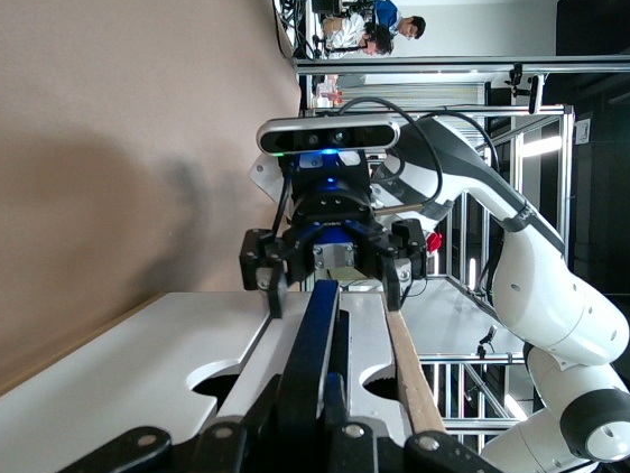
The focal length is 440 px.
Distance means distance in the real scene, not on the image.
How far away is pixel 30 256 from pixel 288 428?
197 millimetres

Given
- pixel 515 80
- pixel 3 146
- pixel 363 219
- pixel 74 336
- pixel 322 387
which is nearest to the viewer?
pixel 322 387

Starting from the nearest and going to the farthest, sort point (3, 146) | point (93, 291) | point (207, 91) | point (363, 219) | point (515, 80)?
point (3, 146) → point (93, 291) → point (363, 219) → point (207, 91) → point (515, 80)

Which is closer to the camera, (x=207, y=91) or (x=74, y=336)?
(x=74, y=336)

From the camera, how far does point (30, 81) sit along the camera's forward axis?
24.5 cm

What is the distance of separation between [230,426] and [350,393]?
0.081 m

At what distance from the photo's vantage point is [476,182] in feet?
1.613

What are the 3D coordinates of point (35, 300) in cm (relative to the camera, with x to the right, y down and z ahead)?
(-15.7, 3.6, 24.8)

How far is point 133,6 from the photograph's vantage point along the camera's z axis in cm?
35.9

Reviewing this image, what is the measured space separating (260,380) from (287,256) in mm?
122

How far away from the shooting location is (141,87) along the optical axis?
372 millimetres

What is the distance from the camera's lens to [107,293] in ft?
1.051

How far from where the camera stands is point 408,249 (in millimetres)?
326

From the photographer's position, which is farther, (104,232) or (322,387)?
(104,232)

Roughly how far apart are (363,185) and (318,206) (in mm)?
49

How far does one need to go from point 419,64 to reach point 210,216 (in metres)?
1.021

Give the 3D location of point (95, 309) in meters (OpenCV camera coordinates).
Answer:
(-0.152, 0.051, 0.306)

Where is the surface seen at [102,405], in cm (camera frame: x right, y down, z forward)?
(-9.7, 7.7, 20.1)

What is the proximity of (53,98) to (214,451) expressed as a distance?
0.245m

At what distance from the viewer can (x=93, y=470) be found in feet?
0.332

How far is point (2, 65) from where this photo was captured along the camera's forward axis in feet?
0.742

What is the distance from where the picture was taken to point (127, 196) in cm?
34.8

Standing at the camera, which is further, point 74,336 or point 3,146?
point 74,336
